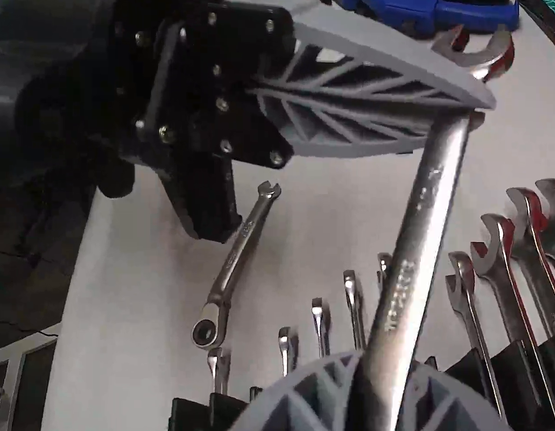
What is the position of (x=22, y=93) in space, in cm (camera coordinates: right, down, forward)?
(-6.2, -2.9, 10.7)

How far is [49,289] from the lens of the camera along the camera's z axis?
5.437 ft

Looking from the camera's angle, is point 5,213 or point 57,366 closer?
point 57,366

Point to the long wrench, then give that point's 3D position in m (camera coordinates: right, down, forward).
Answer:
(423, 234), at (0.038, 0.005, 0.112)

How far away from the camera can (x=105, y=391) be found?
9.86 inches

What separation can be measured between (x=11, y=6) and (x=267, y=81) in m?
0.087

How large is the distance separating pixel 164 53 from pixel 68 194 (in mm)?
1991

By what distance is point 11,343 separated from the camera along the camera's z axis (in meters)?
1.563

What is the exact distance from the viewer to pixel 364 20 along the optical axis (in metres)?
0.124

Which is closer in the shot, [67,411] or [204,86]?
[204,86]

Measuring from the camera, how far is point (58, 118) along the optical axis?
0.123 meters

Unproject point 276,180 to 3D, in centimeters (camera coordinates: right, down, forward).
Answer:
(-0.2, -2.6, 31.2)

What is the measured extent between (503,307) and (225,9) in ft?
0.569

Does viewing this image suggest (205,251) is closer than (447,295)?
No

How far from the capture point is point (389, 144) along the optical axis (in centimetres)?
13.6

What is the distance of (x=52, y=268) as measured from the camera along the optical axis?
1.719m

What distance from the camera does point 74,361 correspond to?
27.2 centimetres

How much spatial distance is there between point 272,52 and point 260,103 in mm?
20
